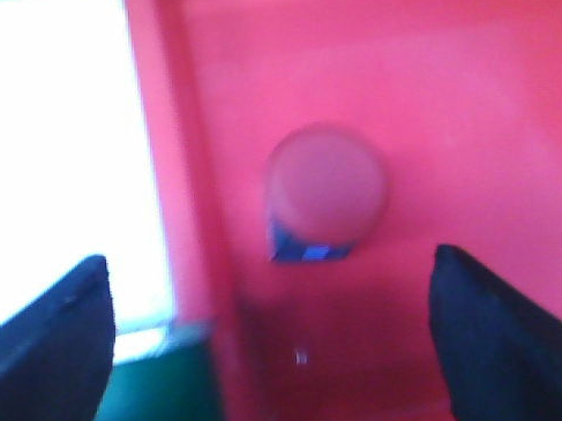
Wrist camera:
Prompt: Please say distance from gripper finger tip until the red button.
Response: 5.7 cm.

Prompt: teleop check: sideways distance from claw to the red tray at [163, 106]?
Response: Left by 4.5 cm.

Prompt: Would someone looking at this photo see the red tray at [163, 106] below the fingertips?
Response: No.

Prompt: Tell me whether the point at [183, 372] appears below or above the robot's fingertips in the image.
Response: Below.

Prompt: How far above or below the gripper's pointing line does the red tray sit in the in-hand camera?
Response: Up by 0.5 cm.

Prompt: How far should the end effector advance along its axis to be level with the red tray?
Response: 11.3 cm.

